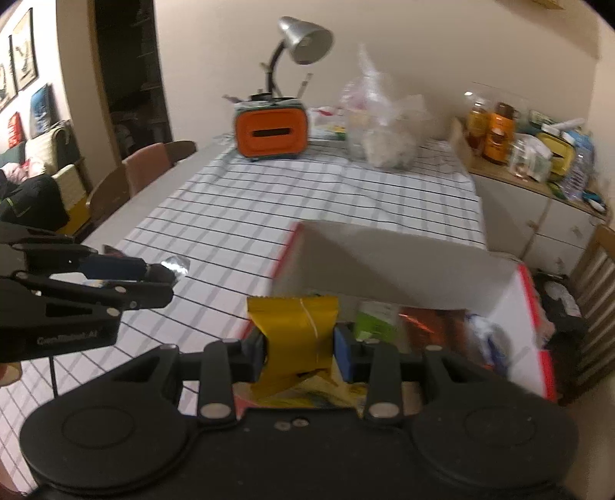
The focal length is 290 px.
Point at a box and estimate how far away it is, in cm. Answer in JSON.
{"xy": [353, 262], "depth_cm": 34.5}
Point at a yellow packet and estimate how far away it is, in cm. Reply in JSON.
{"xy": [298, 327], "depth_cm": 13.0}
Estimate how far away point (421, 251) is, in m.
0.307
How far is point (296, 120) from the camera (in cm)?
64.6
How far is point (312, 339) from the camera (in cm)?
12.9
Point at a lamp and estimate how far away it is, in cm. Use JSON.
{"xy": [308, 42], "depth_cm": 60.7}
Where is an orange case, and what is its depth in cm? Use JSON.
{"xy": [272, 130], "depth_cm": 65.8}
